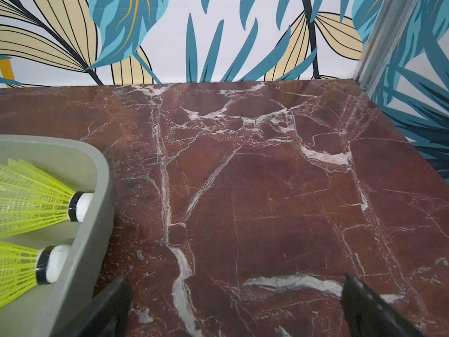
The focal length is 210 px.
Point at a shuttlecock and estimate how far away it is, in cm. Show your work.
Pixel: (26, 201)
Endpoints: (22, 160), (36, 229)
Size in the image = sqrt((36 - 22)**2 + (229 - 160)**2) = 70 px
Physical size ~ 5.8 cm
Depth = focal length * physical size / size in the image = 210 * 5.8 / 70 = 17.4 cm
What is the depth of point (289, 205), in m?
0.230
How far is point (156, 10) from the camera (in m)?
0.350
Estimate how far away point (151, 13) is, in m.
0.351
